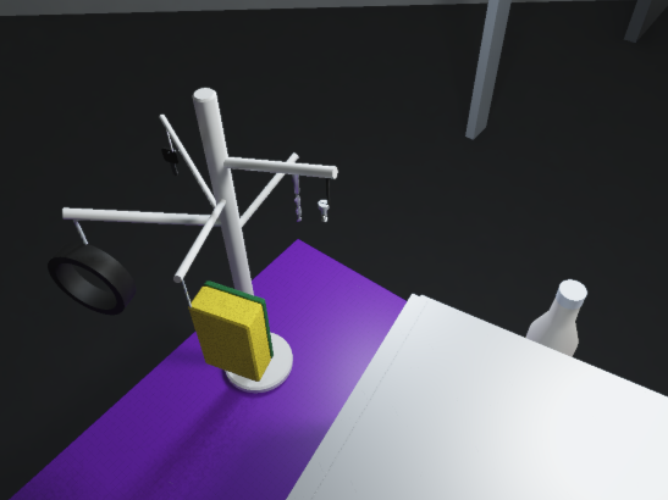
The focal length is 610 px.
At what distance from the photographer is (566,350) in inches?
29.56

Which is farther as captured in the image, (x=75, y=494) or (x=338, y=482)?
(x=75, y=494)

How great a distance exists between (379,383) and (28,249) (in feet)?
5.496

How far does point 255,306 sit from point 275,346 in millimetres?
387

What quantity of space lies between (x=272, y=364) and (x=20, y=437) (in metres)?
0.945

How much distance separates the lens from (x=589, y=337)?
165.4cm

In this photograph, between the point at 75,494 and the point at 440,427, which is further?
the point at 75,494

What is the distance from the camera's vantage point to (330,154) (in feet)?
7.211

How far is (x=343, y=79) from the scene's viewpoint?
252.2 centimetres

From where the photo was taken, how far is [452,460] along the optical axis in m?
0.523

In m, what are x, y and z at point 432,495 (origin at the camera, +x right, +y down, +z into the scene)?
(0.081, 0.202, 0.504)

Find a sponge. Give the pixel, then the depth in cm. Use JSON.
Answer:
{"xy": [232, 329], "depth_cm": 54.1}

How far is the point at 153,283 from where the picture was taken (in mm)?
1809

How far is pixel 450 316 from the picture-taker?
62.4cm

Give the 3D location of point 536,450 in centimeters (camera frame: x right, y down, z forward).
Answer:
(17.4, 17.2, 52.8)

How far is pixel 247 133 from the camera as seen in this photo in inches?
90.17

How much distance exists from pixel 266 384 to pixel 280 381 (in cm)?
2.0

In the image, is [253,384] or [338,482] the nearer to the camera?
[338,482]
